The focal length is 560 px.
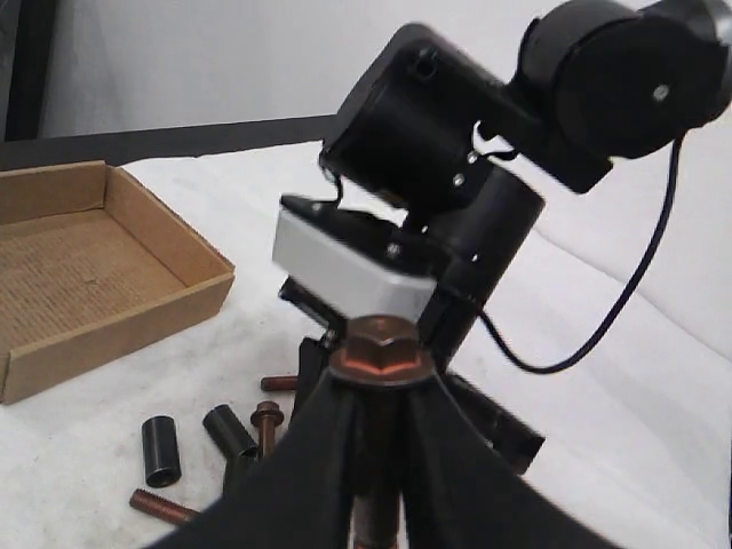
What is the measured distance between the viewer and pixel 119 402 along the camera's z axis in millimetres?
333

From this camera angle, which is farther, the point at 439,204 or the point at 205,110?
the point at 205,110

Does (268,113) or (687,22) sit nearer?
(687,22)

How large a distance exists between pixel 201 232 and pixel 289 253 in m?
0.309

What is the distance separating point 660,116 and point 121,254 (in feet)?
1.214

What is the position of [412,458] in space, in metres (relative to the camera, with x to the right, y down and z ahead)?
(0.008, 0.035, 0.096)

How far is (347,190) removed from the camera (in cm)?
68.5

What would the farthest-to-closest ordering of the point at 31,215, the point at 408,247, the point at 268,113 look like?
the point at 268,113
the point at 31,215
the point at 408,247

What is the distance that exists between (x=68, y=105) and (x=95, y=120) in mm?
116

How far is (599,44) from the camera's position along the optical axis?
232 mm

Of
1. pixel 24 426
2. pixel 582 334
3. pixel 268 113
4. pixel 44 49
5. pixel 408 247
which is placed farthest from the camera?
pixel 44 49

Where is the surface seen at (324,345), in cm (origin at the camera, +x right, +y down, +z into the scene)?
(-2.1, 4.8, 27.9)

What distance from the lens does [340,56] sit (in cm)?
91.3

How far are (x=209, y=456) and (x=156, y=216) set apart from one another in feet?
0.645

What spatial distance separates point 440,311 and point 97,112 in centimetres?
131.7

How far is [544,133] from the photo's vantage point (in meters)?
0.256

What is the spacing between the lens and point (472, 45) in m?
0.778

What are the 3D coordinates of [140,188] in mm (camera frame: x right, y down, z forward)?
(-178, -48, 445)

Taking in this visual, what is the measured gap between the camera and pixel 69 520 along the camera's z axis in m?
0.271

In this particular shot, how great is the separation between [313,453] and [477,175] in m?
0.188

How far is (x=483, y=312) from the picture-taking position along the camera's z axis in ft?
0.873

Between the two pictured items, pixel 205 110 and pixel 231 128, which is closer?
pixel 231 128

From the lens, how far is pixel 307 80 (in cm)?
96.6
